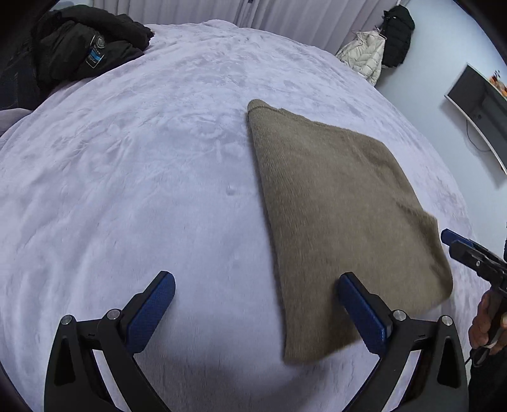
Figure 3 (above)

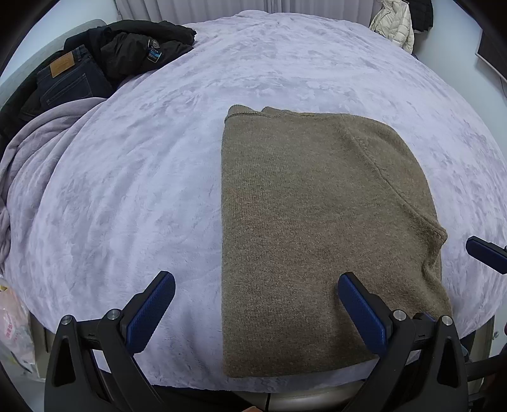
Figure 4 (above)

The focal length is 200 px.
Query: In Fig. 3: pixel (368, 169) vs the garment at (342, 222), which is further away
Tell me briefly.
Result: That's pixel (368, 169).
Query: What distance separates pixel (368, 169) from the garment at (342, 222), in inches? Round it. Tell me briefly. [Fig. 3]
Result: 5 in or so.
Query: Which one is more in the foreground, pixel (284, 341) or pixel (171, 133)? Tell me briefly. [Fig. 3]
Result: The nearer one is pixel (284, 341).
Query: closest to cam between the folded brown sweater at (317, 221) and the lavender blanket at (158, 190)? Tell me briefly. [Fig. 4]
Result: The folded brown sweater is nearer the lens.
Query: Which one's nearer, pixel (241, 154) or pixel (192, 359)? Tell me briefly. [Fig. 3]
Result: Should be pixel (192, 359).
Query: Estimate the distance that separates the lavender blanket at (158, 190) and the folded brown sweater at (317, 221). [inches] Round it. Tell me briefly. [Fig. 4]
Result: About 7 in, straight-line.
